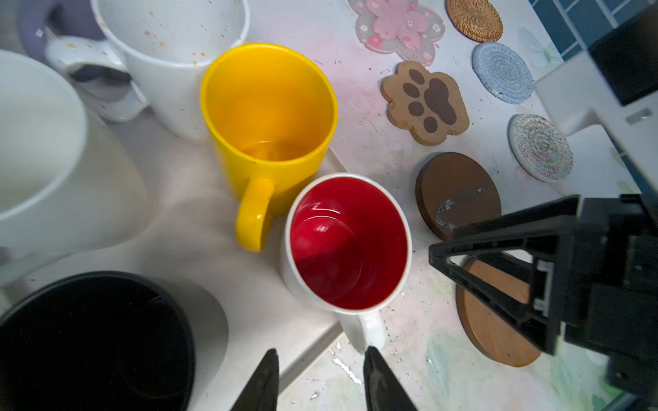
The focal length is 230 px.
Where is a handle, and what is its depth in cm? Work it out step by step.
Location: (254, 219)
Endpoints: (245, 249), (264, 179)
Apparent size = sqrt((264 - 245)**2 + (249 - 179)**2) = 73 px
Physical size ~ 4.4 cm
Depth = focal length * physical size / apparent size = 230 * 4.4 / 73 = 13.9 cm
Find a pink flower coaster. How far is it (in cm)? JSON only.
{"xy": [398, 26], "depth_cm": 32.9}
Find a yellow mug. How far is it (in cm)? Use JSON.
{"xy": [268, 97], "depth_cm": 18.0}
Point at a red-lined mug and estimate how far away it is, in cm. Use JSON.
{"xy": [345, 246], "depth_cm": 20.6}
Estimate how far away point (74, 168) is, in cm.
10.3
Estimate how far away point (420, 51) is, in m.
0.328
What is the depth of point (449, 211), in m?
0.259
